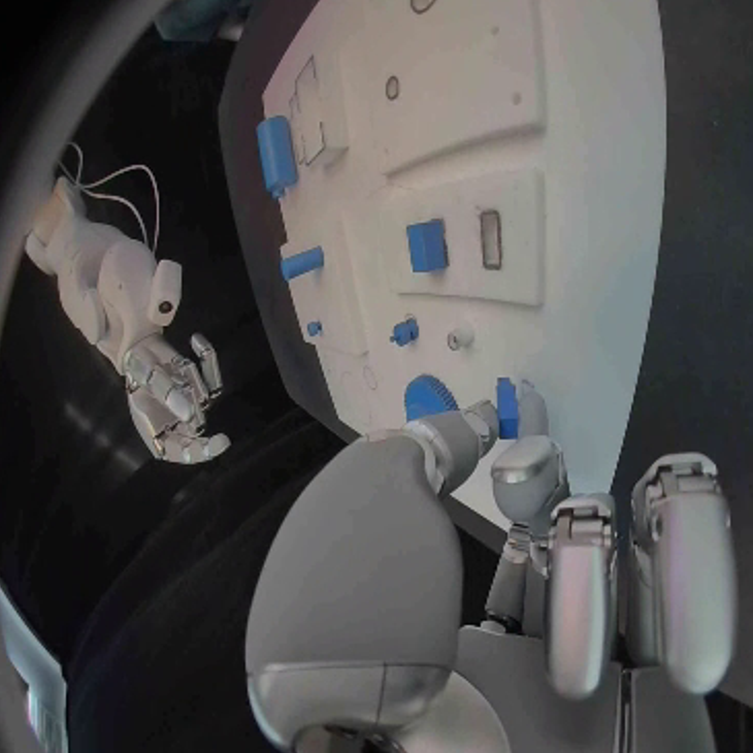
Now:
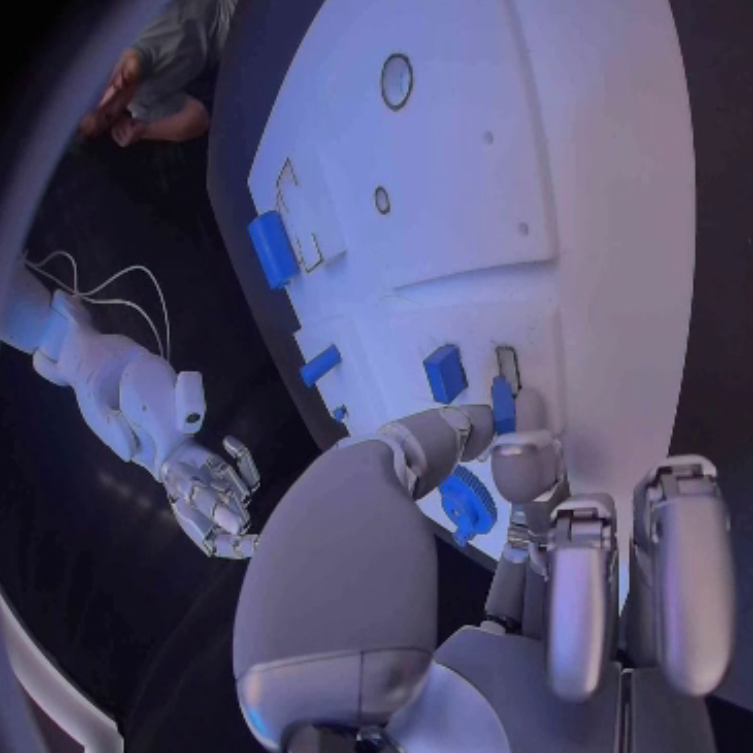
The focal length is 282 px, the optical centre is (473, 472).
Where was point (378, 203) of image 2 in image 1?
[388, 91]
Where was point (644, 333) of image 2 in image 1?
[626, 194]
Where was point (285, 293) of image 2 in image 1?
[278, 204]
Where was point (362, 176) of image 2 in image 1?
[377, 68]
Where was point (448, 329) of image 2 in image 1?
[436, 204]
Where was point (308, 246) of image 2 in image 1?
[312, 137]
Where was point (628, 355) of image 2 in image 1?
[609, 218]
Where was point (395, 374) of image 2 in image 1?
[375, 273]
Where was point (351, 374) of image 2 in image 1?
[332, 281]
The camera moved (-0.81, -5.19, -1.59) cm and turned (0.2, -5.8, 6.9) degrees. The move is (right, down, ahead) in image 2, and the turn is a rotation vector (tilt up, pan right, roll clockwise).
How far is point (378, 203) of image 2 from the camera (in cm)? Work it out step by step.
Same point in image 1: (388, 91)
Lens distortion: too large to triangulate
Estimated depth ≈ 12.0 cm
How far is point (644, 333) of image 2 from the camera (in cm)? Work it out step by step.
Same point in image 1: (626, 194)
Lens distortion: too large to triangulate
Estimated depth ≈ 9.0 cm
